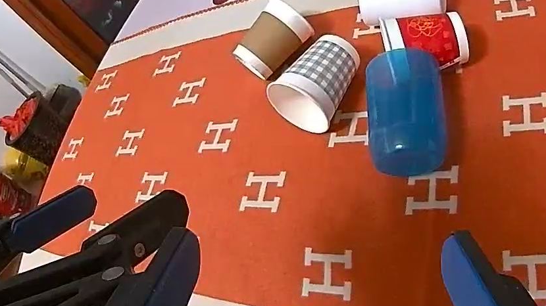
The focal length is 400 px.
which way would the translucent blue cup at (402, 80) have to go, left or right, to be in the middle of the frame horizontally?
Left
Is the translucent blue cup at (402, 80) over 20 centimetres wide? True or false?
False
